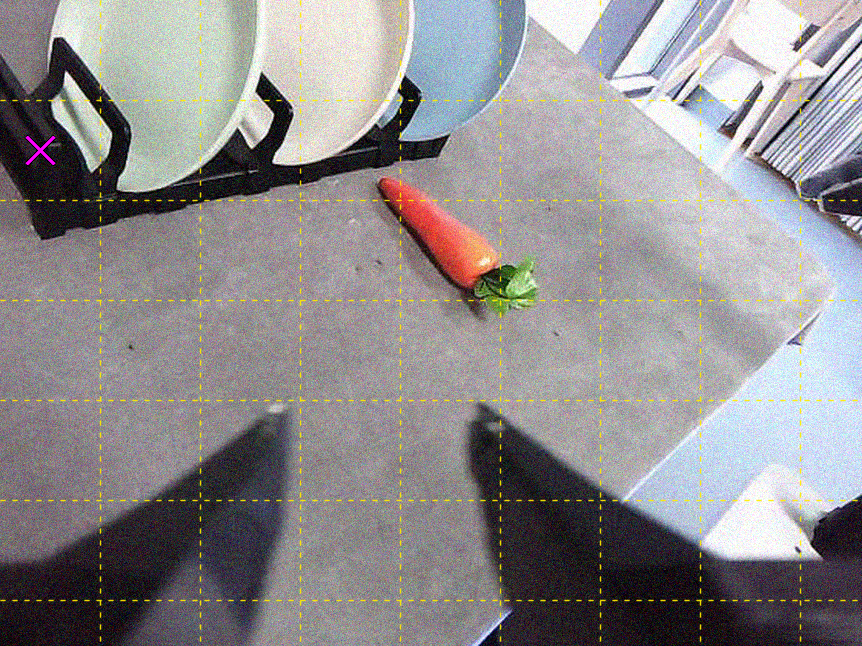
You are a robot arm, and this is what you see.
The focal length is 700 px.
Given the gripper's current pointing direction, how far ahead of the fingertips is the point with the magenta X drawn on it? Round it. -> roughly 12in
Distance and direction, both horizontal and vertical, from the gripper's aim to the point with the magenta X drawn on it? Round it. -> left: 8in, up: 0in
